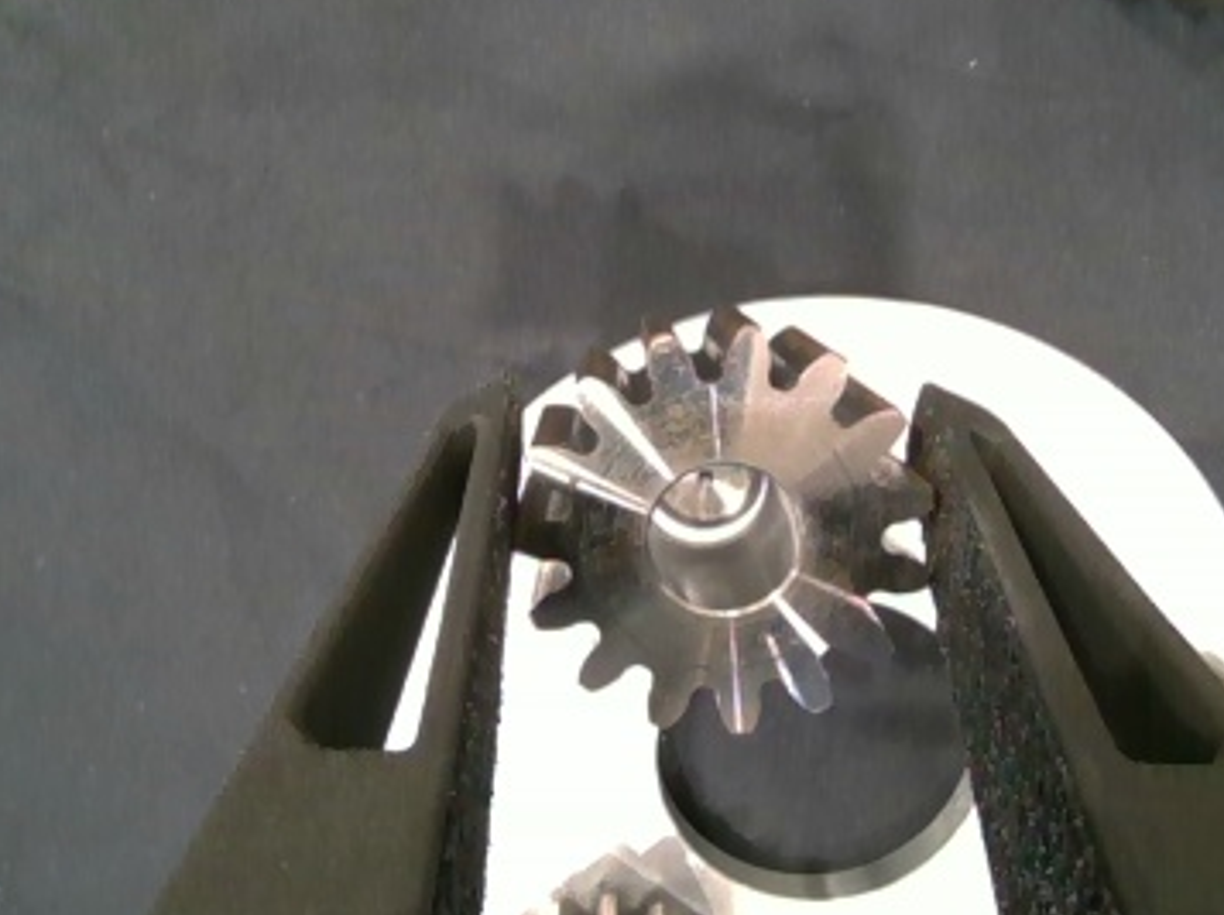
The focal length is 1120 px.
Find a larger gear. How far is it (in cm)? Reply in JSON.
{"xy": [725, 423], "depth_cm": 11.2}
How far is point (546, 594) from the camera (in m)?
0.117
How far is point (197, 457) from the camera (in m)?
0.167
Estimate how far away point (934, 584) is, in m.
0.117
